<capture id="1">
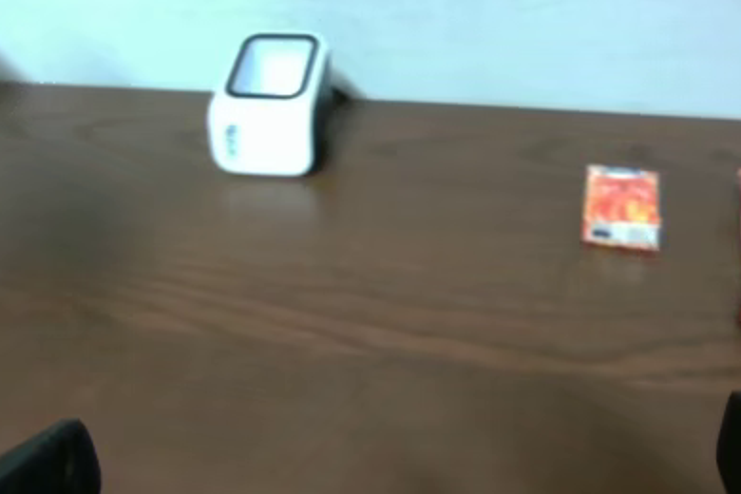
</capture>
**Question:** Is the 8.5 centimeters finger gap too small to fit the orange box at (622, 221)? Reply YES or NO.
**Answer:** NO

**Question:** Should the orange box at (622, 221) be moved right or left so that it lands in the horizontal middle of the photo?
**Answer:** left

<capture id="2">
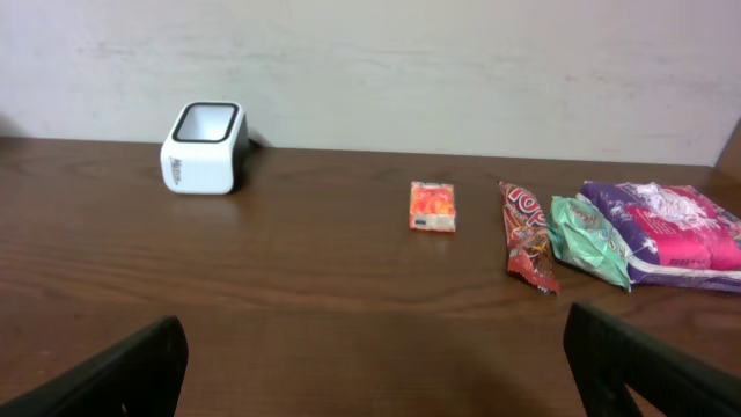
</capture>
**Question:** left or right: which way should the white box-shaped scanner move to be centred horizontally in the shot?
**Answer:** right

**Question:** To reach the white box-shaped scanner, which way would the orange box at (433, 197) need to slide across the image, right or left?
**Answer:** left

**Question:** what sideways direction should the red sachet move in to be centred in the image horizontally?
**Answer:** left

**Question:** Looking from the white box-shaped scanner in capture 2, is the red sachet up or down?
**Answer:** down

